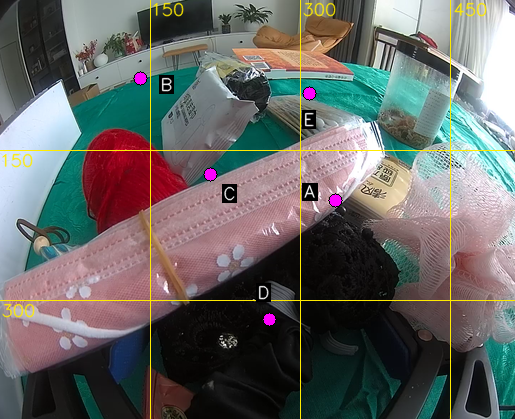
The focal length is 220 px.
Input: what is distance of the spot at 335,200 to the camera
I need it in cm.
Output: 8.1
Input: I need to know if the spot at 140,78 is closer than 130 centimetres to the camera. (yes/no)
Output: No
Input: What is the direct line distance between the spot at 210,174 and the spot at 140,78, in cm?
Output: 276.7
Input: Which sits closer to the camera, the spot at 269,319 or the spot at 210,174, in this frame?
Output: spot at 269,319
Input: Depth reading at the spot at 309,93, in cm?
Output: 28.4
